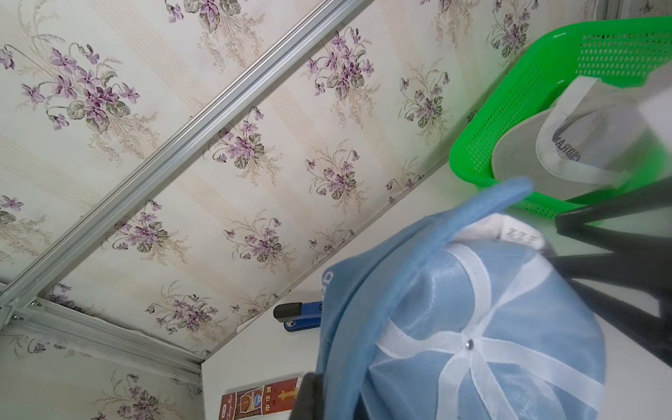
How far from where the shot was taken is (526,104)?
2.006 feet

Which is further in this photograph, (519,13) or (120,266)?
(519,13)

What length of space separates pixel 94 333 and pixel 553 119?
3.040 ft

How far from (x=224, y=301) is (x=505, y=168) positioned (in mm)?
647

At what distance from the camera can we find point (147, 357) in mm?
620

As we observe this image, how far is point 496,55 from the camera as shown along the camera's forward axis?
63.3cm

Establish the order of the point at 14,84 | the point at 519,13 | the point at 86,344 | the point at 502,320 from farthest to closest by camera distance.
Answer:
the point at 519,13 → the point at 86,344 → the point at 14,84 → the point at 502,320

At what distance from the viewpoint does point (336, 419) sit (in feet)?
0.226

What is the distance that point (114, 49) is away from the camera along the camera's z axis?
1.288 feet

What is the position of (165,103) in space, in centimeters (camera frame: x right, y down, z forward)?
(-25.5, -14.9, 44.6)

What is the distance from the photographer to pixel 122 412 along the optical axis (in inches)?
20.91

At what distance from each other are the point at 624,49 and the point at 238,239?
780 millimetres

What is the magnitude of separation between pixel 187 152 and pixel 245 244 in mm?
240

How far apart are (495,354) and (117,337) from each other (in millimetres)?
695

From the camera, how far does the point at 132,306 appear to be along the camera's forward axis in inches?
23.51

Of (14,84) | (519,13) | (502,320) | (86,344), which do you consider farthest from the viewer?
(519,13)

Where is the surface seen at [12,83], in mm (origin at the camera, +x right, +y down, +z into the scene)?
(-403, -146, 367)

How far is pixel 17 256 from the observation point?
1.516 feet

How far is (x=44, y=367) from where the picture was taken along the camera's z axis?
470 millimetres

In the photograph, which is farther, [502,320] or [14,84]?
[14,84]

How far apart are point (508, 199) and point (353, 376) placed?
0.075 metres

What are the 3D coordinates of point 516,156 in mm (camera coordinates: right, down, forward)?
(337, -93, 567)

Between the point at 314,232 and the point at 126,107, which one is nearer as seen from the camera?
the point at 126,107
